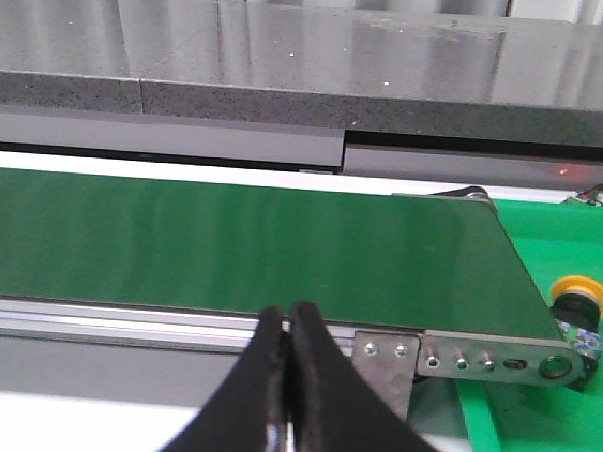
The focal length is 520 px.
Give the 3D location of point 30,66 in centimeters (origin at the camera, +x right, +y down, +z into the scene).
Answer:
(-31.0, -18.2, 59.1)

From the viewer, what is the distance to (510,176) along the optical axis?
0.605 metres

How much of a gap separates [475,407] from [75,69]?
54.1 cm

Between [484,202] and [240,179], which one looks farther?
[240,179]

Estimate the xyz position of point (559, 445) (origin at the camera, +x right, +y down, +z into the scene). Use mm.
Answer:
(146, 123, 307)

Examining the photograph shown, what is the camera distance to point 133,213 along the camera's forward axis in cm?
37.5

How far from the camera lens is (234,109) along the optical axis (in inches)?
22.82

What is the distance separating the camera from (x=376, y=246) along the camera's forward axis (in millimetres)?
348

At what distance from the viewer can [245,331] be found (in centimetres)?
28.8

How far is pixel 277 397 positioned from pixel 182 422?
26.0 centimetres

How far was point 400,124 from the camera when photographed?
571mm

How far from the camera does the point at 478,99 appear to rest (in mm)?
567

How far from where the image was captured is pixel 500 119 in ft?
1.834

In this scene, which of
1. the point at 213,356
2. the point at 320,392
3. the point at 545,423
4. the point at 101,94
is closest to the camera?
the point at 320,392

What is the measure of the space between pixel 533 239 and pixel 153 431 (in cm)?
37.2

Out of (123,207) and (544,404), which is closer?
(544,404)

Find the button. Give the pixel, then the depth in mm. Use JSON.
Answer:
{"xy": [579, 302], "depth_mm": 369}

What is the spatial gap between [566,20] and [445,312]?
0.958 meters
